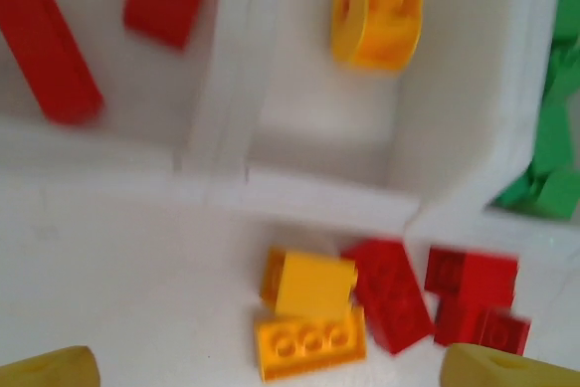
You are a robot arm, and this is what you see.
> gripper left or right of the yellow lego at pixel x=309, y=342?
[1] left
[2] right
1
> is the red lego at pixel x=388, y=292 close enough for the fingertips if they can only reach 60 millimetres?
[1] Yes
[2] No
2
